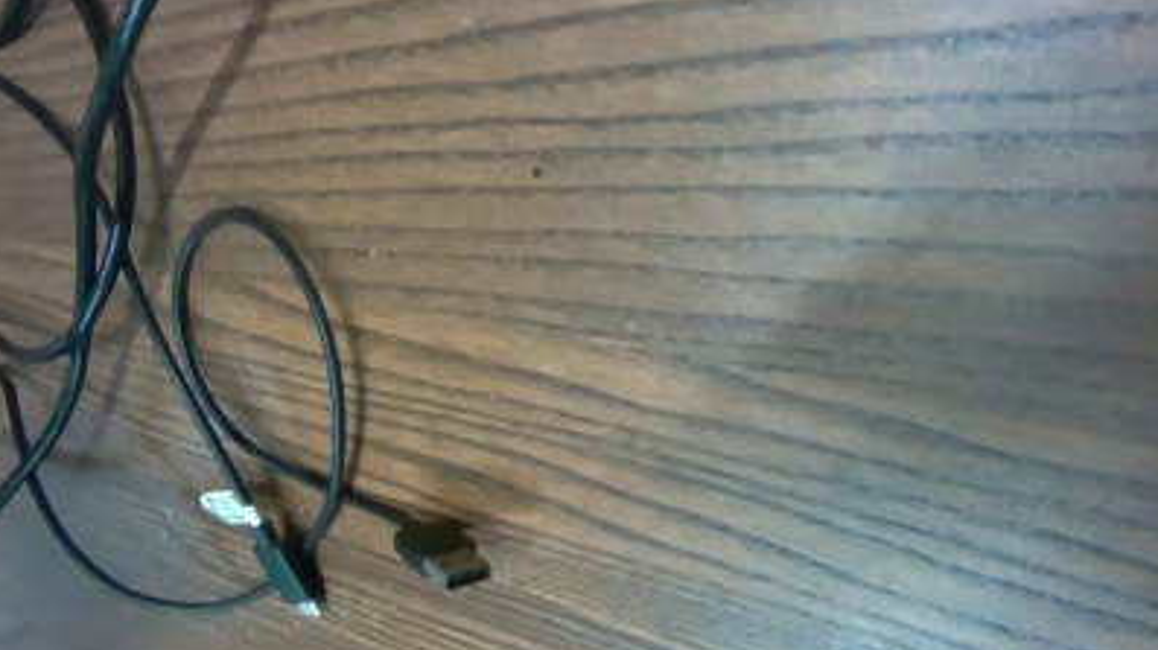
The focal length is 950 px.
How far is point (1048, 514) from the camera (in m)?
0.17
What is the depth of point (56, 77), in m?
0.27
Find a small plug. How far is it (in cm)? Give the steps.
Position in the image: (290, 569)
Opposite edges: (254, 538), (320, 604)
Size in pixels = √((320 − 254)² + (604 − 538)²) = 93 px
Actual size ≈ 2.7 cm
Distance = focal length × actual size ÷ size in pixels = 950 × 2.7 ÷ 93 = 27.6 cm
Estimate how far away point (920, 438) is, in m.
0.18
